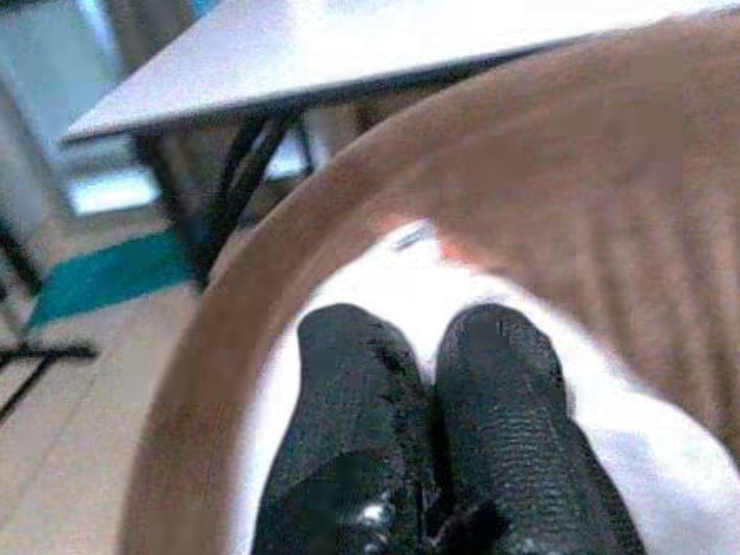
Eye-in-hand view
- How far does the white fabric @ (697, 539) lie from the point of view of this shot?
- 0.084 m
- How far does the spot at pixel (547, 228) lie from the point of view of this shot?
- 0.496 m
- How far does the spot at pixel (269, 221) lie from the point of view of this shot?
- 0.526 m
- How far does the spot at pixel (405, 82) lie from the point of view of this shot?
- 0.634 m
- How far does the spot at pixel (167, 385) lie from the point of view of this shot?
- 0.453 m
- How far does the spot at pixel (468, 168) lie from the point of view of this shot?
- 0.505 m
